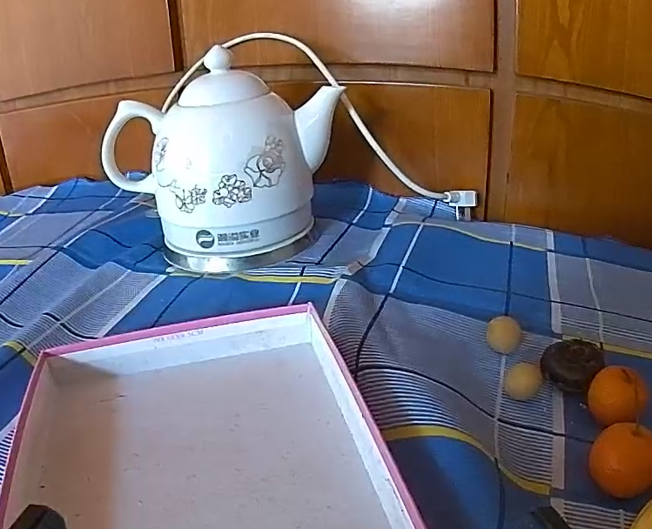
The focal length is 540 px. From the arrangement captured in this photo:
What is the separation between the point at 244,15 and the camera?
577 mm

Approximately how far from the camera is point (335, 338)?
0.35 metres

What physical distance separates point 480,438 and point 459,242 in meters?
0.28

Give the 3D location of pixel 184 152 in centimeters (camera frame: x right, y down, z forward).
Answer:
(-11.9, -9.8, 44.1)

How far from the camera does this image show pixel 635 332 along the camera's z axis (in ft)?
1.24

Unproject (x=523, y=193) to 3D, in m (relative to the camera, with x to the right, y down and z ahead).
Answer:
(0.223, -0.086, 0.577)

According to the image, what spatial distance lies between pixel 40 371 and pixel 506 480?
0.928ft

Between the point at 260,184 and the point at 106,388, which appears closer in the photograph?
the point at 106,388

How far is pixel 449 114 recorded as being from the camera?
1.860 feet

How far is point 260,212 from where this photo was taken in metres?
0.46

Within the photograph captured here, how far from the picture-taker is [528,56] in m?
0.51

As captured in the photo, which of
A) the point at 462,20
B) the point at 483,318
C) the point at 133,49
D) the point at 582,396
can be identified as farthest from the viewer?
the point at 133,49

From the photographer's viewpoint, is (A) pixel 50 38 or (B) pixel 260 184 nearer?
(B) pixel 260 184

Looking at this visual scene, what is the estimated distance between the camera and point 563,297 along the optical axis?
425mm

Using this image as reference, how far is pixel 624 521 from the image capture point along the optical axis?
223 millimetres

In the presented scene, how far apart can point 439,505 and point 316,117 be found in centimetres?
35.6

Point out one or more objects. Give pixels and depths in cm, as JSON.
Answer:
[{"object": "tray", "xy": [198, 346], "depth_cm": 34.3}]

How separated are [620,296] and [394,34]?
350 millimetres
